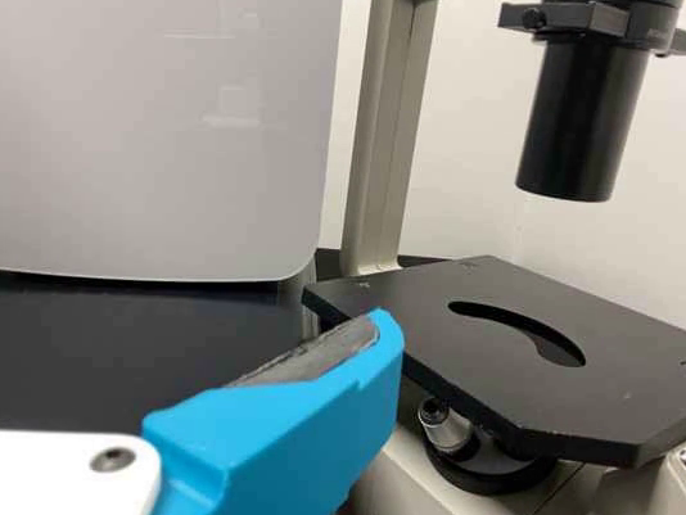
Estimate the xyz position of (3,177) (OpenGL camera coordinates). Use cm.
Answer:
(-26.2, 6.1, -43.8)

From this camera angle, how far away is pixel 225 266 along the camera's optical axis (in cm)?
48.2

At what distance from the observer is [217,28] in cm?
40.5

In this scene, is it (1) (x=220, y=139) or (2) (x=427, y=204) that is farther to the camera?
(2) (x=427, y=204)

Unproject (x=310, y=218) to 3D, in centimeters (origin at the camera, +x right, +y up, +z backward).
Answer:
(-2.7, 3.1, -46.8)

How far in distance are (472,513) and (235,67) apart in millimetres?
337

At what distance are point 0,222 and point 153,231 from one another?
0.12m

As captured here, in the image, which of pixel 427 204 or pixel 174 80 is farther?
pixel 427 204

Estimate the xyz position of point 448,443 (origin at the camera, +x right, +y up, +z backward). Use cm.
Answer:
(6.7, -11.9, -37.4)

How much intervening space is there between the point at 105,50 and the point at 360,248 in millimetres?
242

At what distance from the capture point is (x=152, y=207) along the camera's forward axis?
0.46 m

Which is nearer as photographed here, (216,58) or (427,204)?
(216,58)

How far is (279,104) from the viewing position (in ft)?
1.41

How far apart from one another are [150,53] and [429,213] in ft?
1.69

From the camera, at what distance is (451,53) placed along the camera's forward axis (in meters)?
0.77

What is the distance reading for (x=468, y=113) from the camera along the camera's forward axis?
0.79m

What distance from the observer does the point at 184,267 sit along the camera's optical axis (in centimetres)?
48.0

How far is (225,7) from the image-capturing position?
1.310 feet

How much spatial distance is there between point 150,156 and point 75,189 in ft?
0.22

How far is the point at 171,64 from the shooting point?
413 millimetres

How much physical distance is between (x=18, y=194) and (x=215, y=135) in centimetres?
16.2
